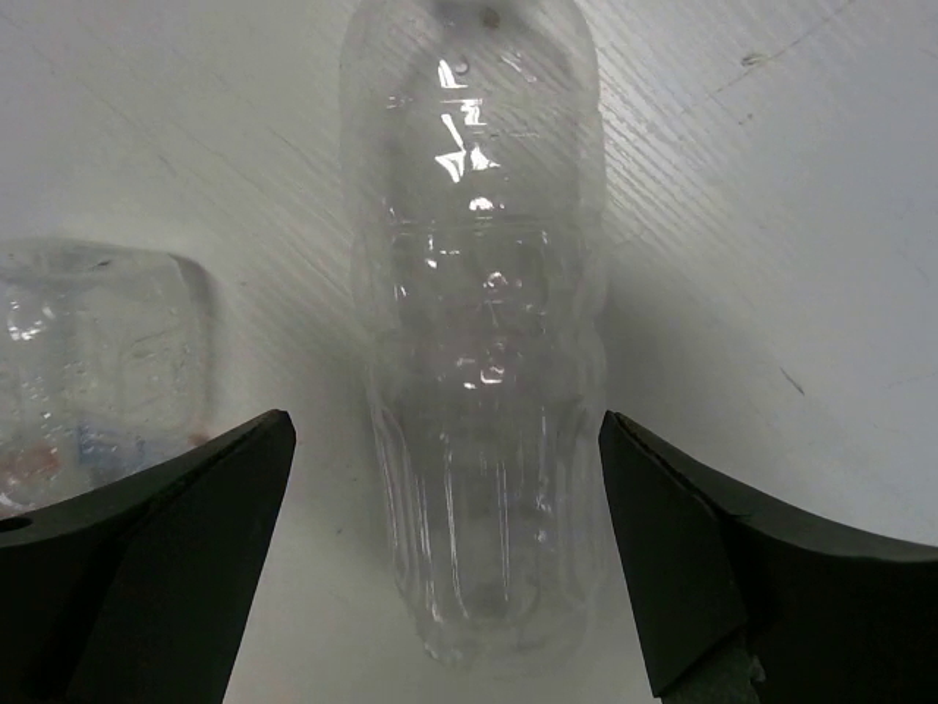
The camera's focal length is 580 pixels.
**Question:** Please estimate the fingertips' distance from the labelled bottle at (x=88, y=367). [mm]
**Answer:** 148 mm.

